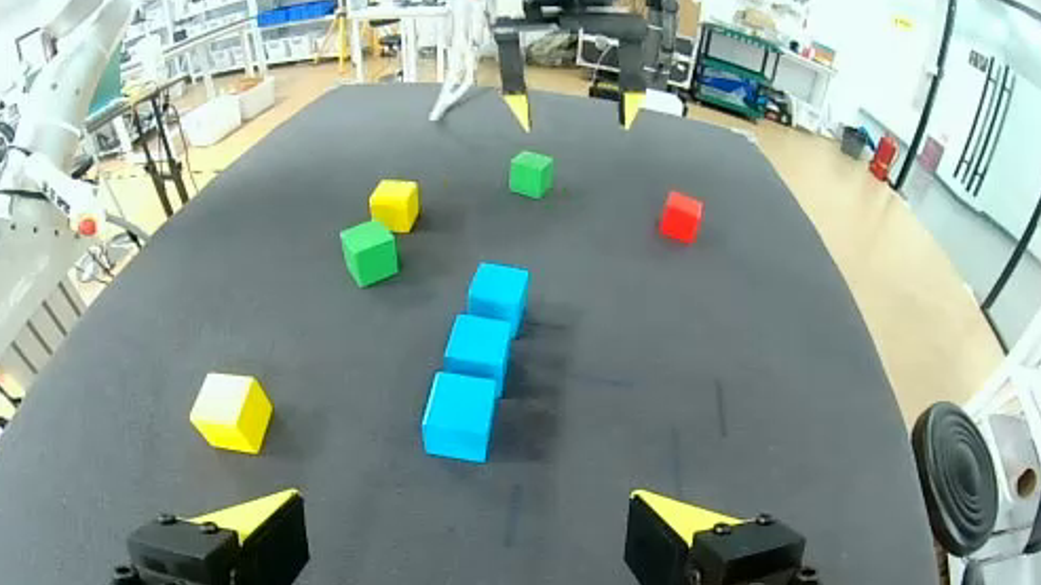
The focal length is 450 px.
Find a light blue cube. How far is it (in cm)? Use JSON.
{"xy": [461, 404], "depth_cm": 20.1}
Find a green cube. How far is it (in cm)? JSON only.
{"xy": [368, 241], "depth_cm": 28.2}
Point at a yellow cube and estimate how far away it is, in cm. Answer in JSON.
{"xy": [231, 410], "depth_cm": 19.1}
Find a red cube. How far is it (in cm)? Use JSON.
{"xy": [683, 214], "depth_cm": 33.0}
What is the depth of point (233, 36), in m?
3.27
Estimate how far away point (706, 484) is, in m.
0.20
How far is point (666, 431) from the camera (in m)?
0.23
